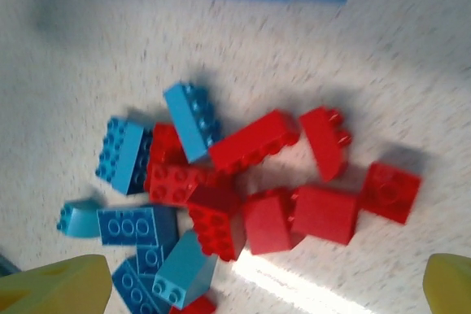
Q1. An arm moving in from the image's left side grabs the first object it reaches horizontally. Which is it, the red lego at <320, 123> or the long blue brick at <149, 224>?
A1. The long blue brick

Q2. To carry something from the red lego at <320, 123> over to the long blue brick at <149, 224>, which direction in the camera image does the arm travel, right or left?
A2. Left

